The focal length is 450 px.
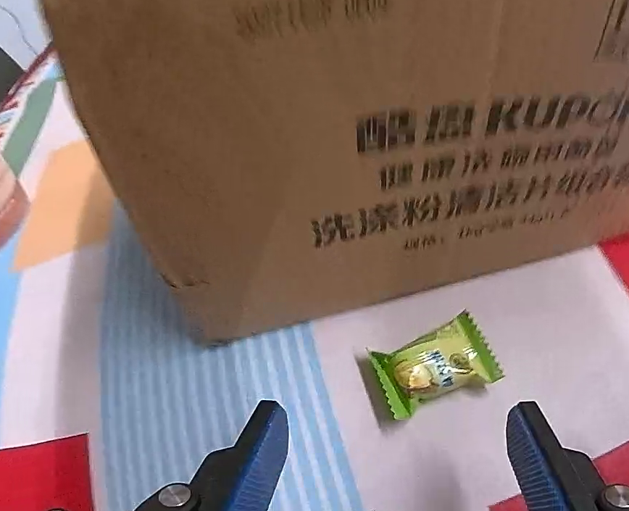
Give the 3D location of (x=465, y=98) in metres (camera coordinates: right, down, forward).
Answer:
(0.039, -0.043, 0.109)

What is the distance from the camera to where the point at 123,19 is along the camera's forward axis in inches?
3.02

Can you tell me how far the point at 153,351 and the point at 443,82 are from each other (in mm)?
157

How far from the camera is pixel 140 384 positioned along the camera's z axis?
0.578ft

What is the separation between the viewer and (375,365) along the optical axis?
0.156 m

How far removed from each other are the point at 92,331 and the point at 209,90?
15.2 centimetres

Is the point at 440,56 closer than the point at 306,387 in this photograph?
Yes

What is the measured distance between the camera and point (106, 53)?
3.20 inches

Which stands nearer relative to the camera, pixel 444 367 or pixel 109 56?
pixel 109 56

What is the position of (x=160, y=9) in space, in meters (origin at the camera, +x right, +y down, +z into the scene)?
(-0.033, -0.050, 0.077)

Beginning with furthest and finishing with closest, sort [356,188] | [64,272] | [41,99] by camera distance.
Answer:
[41,99]
[64,272]
[356,188]

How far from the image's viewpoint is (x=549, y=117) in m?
0.118

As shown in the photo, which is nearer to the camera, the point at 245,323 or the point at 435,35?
the point at 435,35

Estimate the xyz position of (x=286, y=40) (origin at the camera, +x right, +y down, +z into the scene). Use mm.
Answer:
(-8, -47, 89)

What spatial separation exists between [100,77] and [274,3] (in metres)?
0.040

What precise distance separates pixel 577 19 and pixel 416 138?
57mm

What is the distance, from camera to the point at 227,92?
0.097m

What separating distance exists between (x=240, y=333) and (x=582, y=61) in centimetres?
15.5

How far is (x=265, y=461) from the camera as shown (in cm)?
10.0

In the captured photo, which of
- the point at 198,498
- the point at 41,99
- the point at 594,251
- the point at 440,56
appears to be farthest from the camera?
the point at 41,99

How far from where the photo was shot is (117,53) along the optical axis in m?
0.082

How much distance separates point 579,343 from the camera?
159 mm

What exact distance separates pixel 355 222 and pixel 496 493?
10.5cm
